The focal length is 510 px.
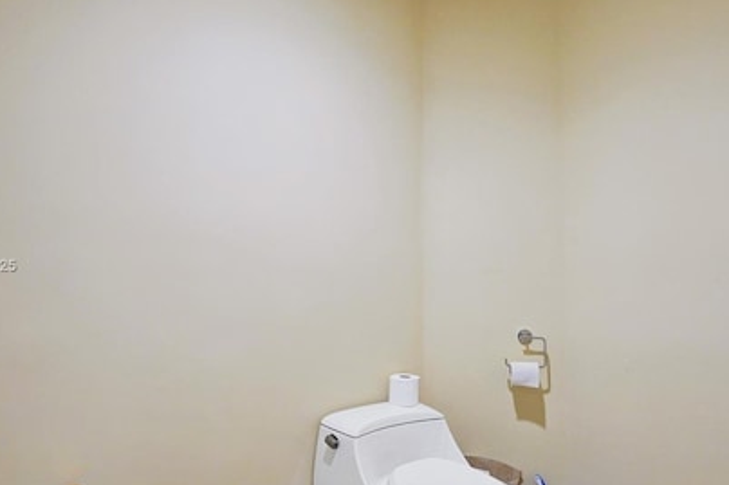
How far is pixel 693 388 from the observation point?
68.5 inches

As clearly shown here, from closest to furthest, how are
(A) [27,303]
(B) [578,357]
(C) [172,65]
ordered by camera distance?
1. (A) [27,303]
2. (C) [172,65]
3. (B) [578,357]

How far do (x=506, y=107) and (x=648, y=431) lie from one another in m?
1.40

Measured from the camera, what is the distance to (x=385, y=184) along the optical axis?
2152 millimetres

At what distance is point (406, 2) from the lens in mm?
2256

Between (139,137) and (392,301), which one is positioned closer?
(139,137)

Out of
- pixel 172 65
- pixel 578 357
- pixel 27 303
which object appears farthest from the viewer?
pixel 578 357

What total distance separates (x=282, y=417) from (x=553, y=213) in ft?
4.50

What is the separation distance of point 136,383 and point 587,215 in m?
1.77

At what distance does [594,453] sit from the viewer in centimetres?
200

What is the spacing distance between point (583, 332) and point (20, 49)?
214cm

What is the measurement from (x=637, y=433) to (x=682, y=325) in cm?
45

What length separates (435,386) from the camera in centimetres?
224

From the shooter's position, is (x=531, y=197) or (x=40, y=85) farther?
(x=531, y=197)

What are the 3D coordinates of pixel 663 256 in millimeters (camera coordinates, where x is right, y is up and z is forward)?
(1082, -56, 1837)

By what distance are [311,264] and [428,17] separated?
124cm

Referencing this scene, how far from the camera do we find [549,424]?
82.8 inches

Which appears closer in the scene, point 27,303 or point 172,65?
point 27,303

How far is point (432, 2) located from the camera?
229 centimetres

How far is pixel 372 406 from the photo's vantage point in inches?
79.6

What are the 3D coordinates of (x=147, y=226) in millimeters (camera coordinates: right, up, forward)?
(-680, 48, 1585)

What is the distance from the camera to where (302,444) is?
1.87 meters

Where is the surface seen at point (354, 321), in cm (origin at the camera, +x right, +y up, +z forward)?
(-4, -32, 203)
